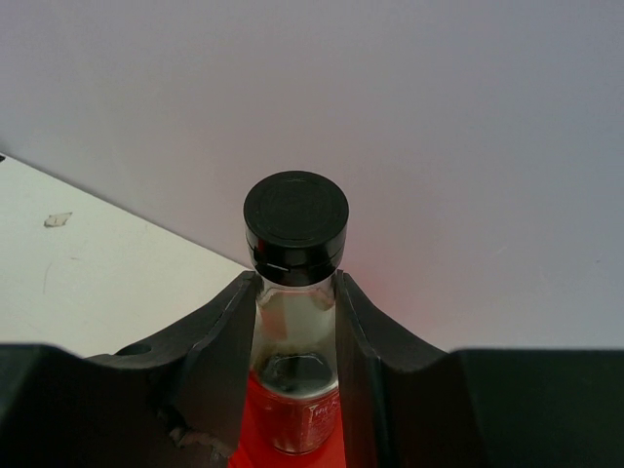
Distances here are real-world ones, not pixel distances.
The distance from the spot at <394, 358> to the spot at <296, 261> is 2.1 in.
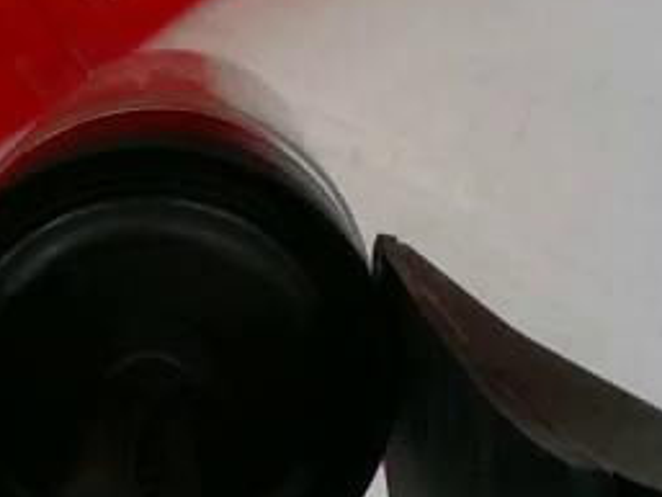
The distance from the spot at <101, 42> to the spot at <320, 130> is 3.5 in.
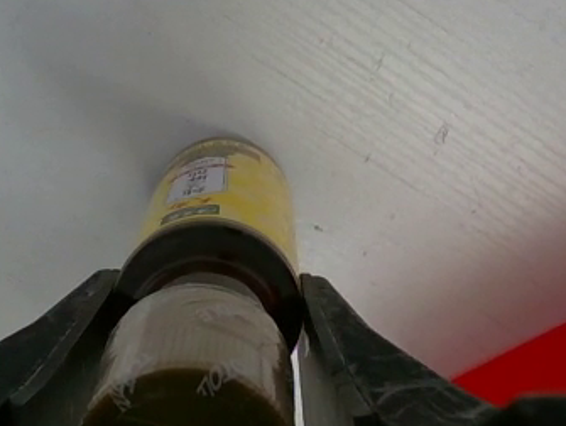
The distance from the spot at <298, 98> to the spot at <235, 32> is 1.2 in.
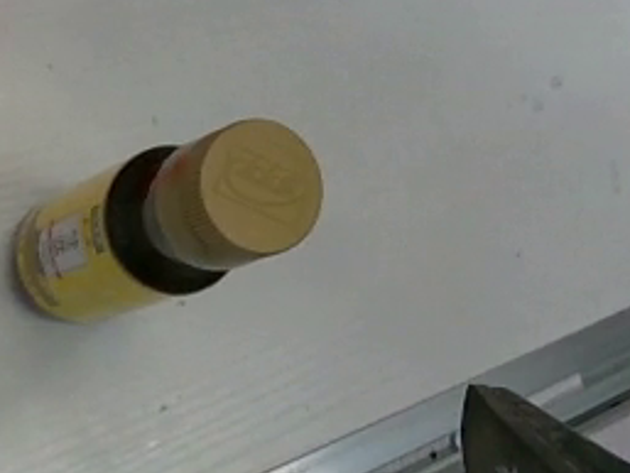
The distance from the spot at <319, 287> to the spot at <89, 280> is 5.3 in.
